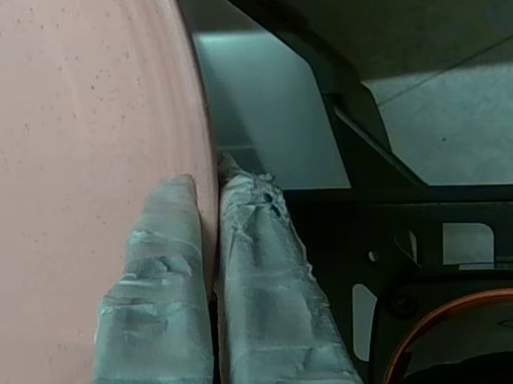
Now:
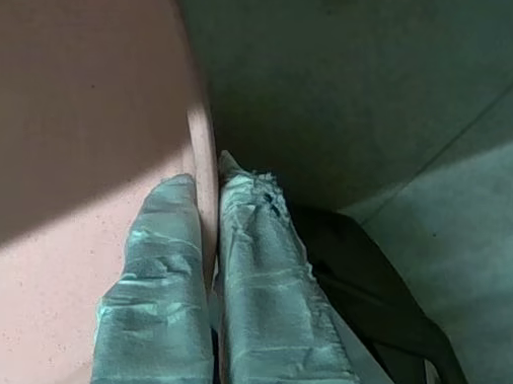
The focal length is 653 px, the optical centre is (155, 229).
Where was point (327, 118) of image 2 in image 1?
out of view
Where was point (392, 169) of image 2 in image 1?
[429, 54]
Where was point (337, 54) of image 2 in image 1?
out of view
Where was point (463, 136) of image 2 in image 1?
out of view
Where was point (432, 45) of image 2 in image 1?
out of view
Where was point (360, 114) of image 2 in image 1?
out of view
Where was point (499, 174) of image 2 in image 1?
out of view
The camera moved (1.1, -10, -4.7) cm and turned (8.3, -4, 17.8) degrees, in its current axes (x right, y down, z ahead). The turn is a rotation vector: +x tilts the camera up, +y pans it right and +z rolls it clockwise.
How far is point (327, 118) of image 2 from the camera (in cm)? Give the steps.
Same point in image 1: out of view, so can't triangulate
Depth ≈ 69.7 cm
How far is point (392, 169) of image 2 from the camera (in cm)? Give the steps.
Same point in image 1: (429, 54)
Lens distortion: small
Without the rotation = (429, 54) rotated by (-8.3, 4, -17.8) degrees = (420, 66)
Disparity in y = 66 - 169 = -103 px
Pixels from centre = 66 - 229 = -163 px
Depth = (focal length × move down - pixels from centre × move ahead) / disparity = (653 × (-10) - (-163) × (-4.7)) / (-103) = (-6530 - 766.1) / (-103) = -7296.1 / (-103) = 70.8 cm
